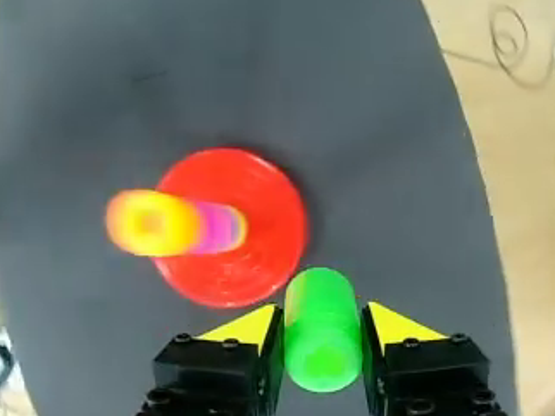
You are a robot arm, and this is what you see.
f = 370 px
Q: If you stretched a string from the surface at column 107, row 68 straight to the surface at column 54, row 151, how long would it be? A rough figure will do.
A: 5 inches.
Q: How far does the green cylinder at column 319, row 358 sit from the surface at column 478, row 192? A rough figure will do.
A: 15 inches.
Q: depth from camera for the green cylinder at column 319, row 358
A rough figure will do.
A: 5 inches.
